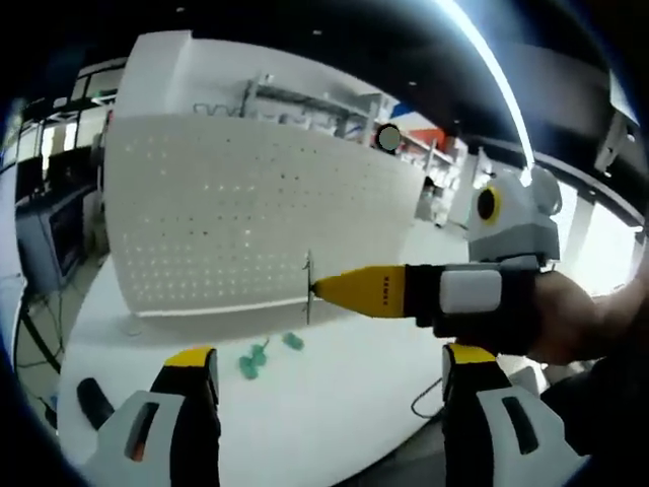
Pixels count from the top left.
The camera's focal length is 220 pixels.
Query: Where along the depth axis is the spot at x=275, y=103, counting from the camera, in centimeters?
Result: 219.9 cm
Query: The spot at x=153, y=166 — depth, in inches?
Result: 9.0 in
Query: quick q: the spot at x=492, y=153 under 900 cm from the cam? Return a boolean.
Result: True
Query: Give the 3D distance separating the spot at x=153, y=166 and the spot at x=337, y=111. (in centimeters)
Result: 278.0 cm
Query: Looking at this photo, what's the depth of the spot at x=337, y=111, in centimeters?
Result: 241.7 cm
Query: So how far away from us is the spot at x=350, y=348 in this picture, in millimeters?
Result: 395 mm
